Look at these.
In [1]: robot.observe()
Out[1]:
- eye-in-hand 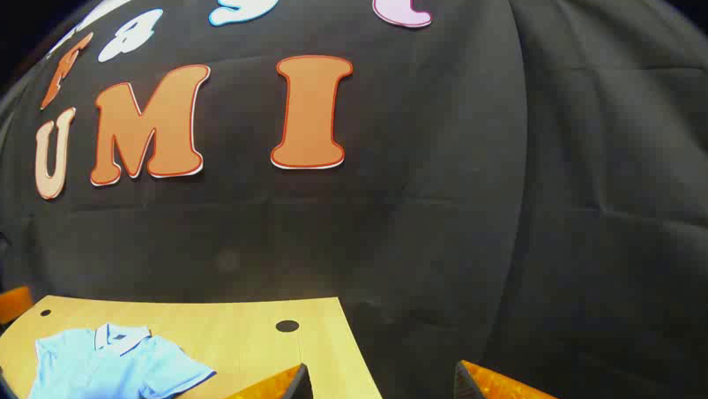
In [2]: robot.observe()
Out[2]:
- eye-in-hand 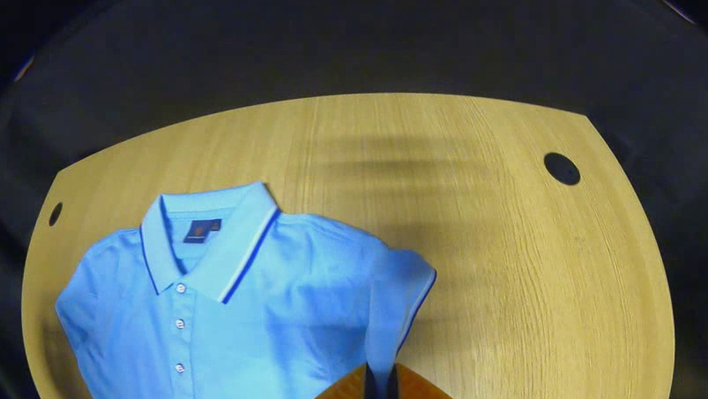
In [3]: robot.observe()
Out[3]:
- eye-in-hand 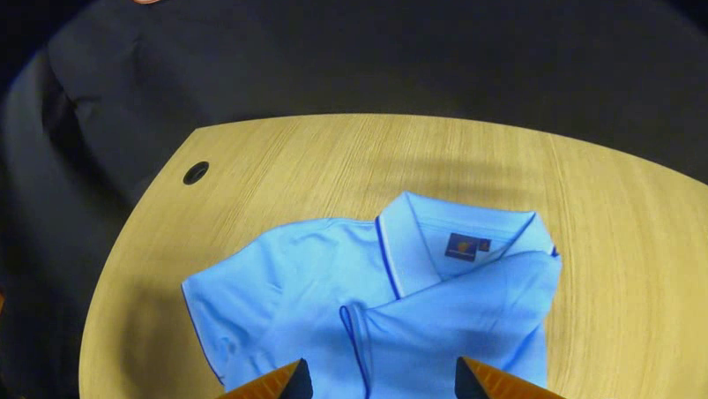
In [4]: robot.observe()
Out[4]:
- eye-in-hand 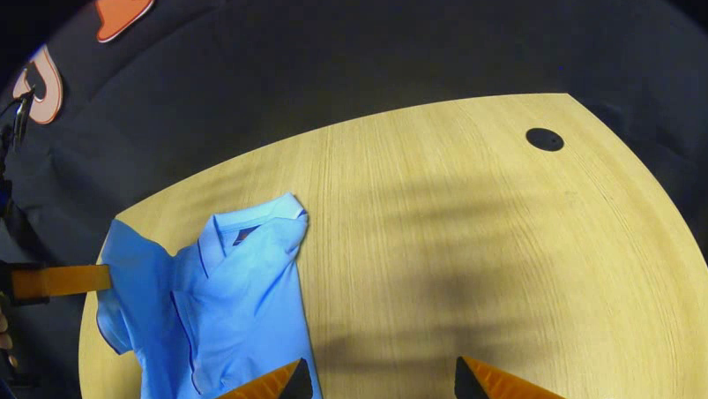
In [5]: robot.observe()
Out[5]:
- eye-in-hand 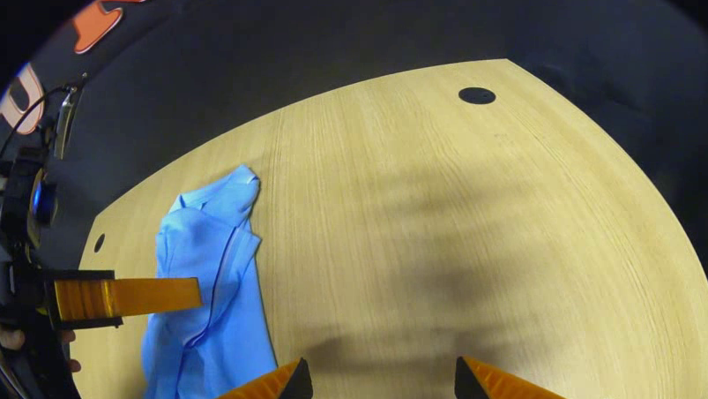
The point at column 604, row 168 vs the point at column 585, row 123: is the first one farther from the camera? No
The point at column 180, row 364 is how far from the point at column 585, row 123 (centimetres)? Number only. 61
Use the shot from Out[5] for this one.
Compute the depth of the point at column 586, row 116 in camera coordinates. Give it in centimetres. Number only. 29
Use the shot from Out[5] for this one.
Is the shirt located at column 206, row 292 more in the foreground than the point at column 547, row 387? No
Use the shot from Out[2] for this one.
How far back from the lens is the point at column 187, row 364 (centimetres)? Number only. 18
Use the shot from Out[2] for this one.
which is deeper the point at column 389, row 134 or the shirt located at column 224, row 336 point at column 389, row 134
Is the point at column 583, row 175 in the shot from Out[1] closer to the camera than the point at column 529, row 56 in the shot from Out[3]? No
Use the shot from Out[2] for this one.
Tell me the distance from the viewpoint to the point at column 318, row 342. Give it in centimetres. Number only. 20
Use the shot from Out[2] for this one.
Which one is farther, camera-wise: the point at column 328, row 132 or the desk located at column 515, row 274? point at column 328, row 132
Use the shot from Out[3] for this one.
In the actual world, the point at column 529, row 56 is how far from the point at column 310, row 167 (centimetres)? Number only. 32
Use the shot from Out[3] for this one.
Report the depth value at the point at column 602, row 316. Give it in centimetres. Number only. 17
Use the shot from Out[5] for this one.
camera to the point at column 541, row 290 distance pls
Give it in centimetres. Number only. 18
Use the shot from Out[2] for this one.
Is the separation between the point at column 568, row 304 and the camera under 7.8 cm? No
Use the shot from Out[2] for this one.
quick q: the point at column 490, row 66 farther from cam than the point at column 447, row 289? Yes
